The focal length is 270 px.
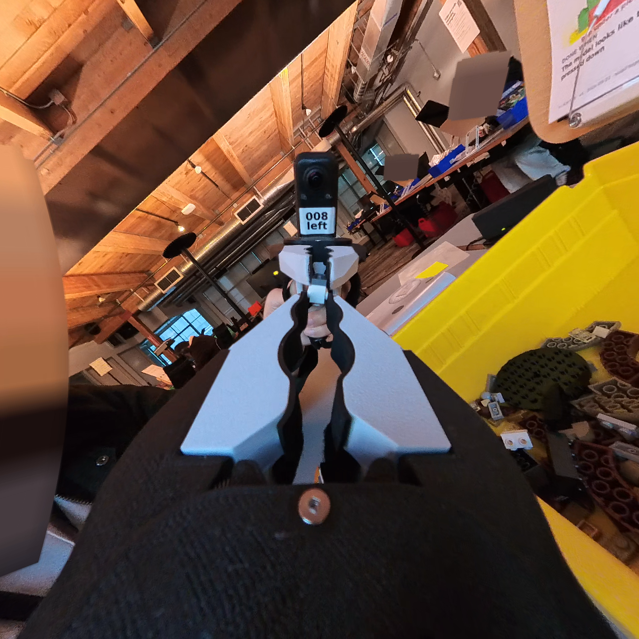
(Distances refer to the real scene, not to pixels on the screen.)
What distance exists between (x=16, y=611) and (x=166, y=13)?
3.722 metres

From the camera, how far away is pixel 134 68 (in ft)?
7.856

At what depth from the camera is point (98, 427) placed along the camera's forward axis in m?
0.361

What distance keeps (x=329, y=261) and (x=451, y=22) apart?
12.950ft

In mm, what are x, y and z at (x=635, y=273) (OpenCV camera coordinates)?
(292, -43, 248)

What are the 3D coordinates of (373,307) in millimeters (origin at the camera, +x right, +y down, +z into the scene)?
(144, -32, 713)

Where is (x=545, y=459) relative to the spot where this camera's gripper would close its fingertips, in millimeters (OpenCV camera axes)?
(147, 103, 20)

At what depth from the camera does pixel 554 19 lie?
260 millimetres

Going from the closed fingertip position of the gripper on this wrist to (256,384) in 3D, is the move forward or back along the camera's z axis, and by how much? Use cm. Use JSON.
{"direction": "back", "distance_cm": 7.2}

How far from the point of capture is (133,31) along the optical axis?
7.660 ft

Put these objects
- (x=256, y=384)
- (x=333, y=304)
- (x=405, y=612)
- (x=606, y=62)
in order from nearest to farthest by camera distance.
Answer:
(x=405, y=612)
(x=256, y=384)
(x=333, y=304)
(x=606, y=62)

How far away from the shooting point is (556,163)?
2069mm

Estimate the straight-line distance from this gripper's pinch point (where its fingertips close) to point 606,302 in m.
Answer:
0.278

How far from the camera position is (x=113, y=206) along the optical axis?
3228 mm

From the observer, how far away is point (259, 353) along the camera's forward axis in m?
0.093

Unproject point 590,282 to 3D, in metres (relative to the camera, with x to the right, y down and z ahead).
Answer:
(0.261, -0.036, 0.258)

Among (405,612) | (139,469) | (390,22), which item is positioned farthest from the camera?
(390,22)

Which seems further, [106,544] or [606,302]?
[606,302]

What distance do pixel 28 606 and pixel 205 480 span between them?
35.7 cm

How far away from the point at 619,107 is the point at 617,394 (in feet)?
0.787

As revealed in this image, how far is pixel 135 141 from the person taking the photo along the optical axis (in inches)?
109.20

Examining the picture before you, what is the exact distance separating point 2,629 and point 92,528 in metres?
0.348

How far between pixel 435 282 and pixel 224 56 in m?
3.491

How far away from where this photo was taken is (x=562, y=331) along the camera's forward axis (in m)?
0.251

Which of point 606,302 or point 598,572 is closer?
point 598,572

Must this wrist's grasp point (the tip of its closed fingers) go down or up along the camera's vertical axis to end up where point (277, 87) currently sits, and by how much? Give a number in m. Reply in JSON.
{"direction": "up", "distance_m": 3.570}

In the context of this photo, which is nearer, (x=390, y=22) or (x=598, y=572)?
(x=598, y=572)
